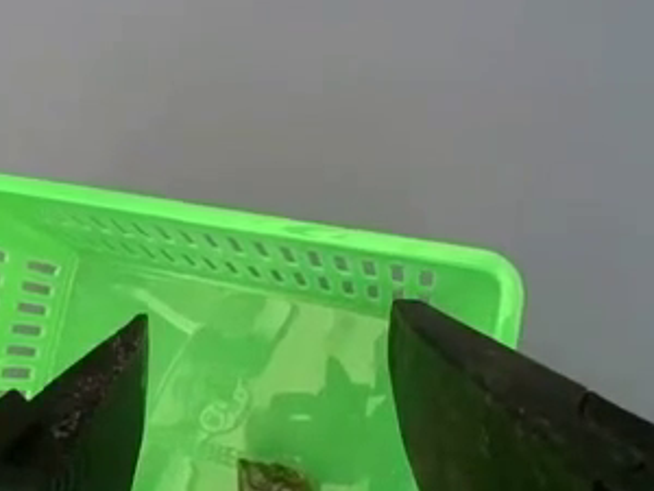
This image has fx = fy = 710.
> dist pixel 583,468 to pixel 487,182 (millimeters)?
166 mm
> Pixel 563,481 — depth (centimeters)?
6.9 cm
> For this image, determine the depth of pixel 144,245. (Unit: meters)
0.207 m
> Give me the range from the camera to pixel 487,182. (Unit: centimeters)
22.6 cm
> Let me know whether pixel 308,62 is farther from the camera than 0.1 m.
yep
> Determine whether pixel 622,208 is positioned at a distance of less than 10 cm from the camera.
nope
